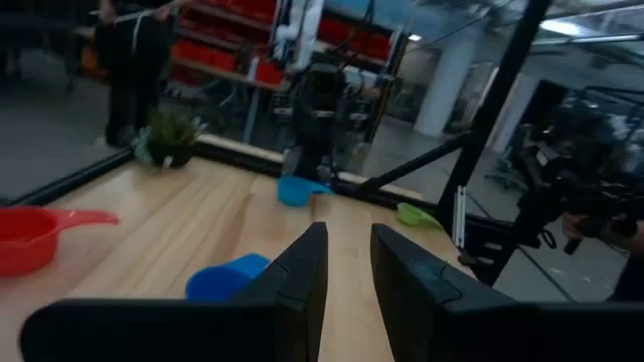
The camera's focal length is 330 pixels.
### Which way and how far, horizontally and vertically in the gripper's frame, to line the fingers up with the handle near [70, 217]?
It's 0.321 m to the left and 0.117 m down.

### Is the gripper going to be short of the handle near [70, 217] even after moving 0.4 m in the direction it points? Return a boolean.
false

